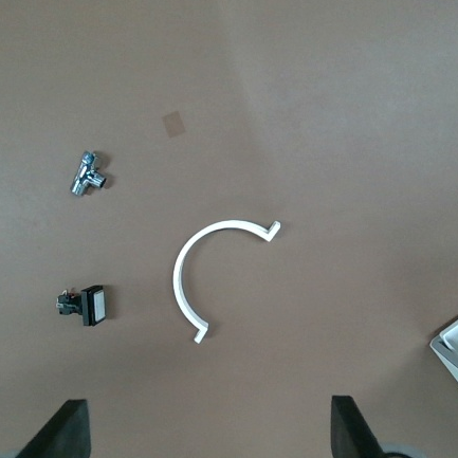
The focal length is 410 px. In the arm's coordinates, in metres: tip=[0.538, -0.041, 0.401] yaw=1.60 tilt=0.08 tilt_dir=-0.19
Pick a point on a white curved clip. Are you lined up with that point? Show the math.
White curved clip: pixel (263, 233)
Going straight down, the gripper lands at: (235, 248)
Offset right in the image ≈ 0.038 m
Offset up in the image ≈ 0.022 m
Image right, in the arm's axes = (cos(yaw), sin(yaw)) = (cos(1.60), sin(1.60)) = (-0.029, 1.000)
Image up, in the arm's axes = (-sin(yaw), cos(yaw)) = (-1.000, -0.029)
Move = offset right · image right + offset up · image up = 0.038 · (-0.029, 1.000) + 0.022 · (-1.000, -0.029) = (-0.023, 0.037) m
Target = tip + move = (0.538, -0.041) + (-0.023, 0.037) = (0.515, -0.004) m
Distance to move = √((-0.023)² + 0.037²) = 0.044 m
Lined up (within 0.02 m)? 0.044 ≥ 0.02, so no
